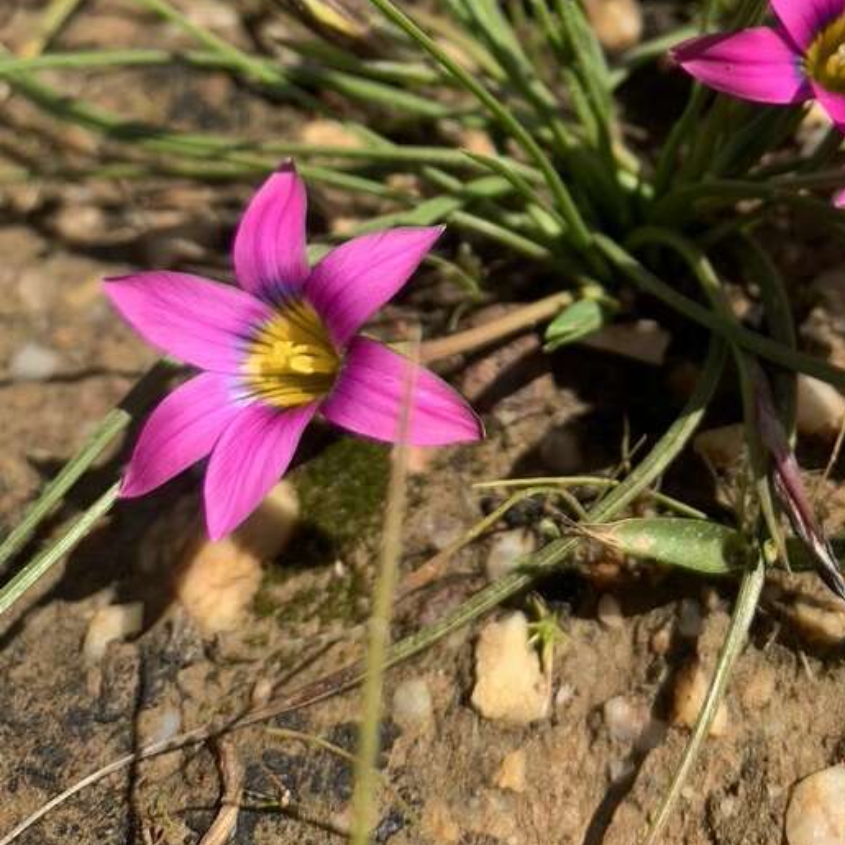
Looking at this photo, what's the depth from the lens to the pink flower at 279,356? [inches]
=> around 8 inches
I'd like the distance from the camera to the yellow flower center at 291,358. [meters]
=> around 0.19 meters
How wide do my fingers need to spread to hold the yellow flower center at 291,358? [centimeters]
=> around 1 centimeter
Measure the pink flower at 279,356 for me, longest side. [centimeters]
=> around 4 centimeters
